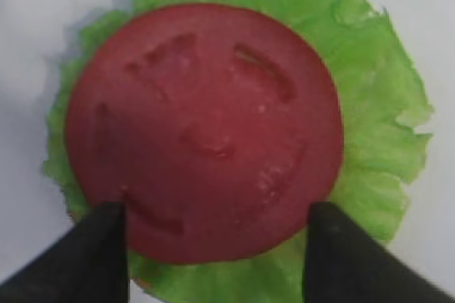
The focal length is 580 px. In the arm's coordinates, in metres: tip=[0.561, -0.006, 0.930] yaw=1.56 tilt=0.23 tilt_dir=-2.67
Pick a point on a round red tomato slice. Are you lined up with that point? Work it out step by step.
Round red tomato slice: pixel (206, 121)
Where the gripper would land: (235, 205)
Offset right in the image ≈ -0.009 m
Offset up in the image ≈ 0.025 m
Image right, in the arm's axes = (cos(yaw), sin(yaw)) = (cos(1.56), sin(1.56)) = (0.011, 1.000)
Image up, in the arm's axes = (-sin(yaw), cos(yaw)) = (-1.000, 0.011)
Move = offset right × image right + offset up × image up = -0.009 × (0.011, 1.000) + 0.025 × (-1.000, 0.011) = (-0.025, -0.009) m
Goal = tip + move = (0.561, -0.006) + (-0.025, -0.009) = (0.536, -0.015) m
Length of the move = √((-0.025)² + (-0.009)²) = 0.027 m
Lined up (within 0.02 m)? 0.027 ≥ 0.02, so no
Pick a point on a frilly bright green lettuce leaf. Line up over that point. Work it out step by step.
Frilly bright green lettuce leaf: pixel (383, 99)
Where the gripper would land: (235, 205)
Offset right in the image ≈ 0.045 m
Offset up in the image ≈ 0.029 m
Image right, in the arm's axes = (cos(yaw), sin(yaw)) = (cos(1.56), sin(1.56)) = (0.011, 1.000)
Image up, in the arm's axes = (-sin(yaw), cos(yaw)) = (-1.000, 0.011)
Move = offset right × image right + offset up × image up = 0.045 × (0.011, 1.000) + 0.029 × (-1.000, 0.011) = (-0.029, 0.045) m
Goal = tip + move = (0.561, -0.006) + (-0.029, 0.045) = (0.532, 0.039) m
Length of the move = √((-0.029)² + 0.045²) = 0.054 m
Already lined up (within 0.02 m)? 0.054 ≥ 0.02, so no
